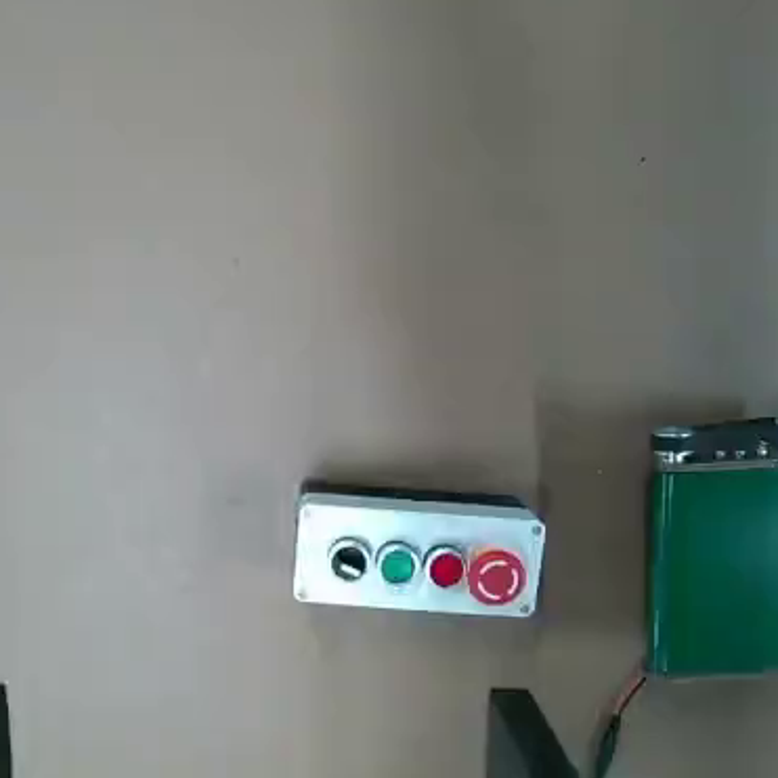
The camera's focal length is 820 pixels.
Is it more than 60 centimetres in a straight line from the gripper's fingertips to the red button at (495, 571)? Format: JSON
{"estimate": false}

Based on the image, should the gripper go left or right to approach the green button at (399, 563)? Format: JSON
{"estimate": "right"}

